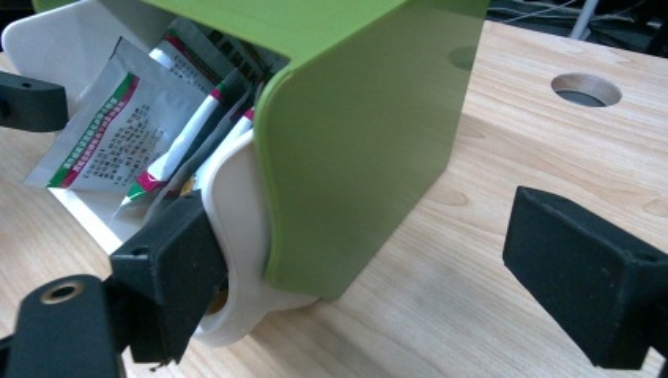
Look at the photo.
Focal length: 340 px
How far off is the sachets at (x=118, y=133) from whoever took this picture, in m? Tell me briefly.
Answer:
In this image, the depth of the sachets at (x=118, y=133) is roughly 0.149 m.
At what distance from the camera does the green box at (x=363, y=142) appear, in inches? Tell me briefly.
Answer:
The camera sees the green box at (x=363, y=142) at a depth of 4.6 in.
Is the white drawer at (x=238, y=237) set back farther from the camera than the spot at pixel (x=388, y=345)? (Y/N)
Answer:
N.
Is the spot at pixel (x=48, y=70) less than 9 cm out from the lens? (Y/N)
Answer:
N.
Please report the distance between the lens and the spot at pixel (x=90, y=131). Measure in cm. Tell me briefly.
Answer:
Seen from the camera, the spot at pixel (x=90, y=131) lies at a depth of 14.3 cm.
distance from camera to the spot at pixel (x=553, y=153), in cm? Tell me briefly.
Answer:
The z-distance from the camera to the spot at pixel (x=553, y=153) is 22.9 cm.
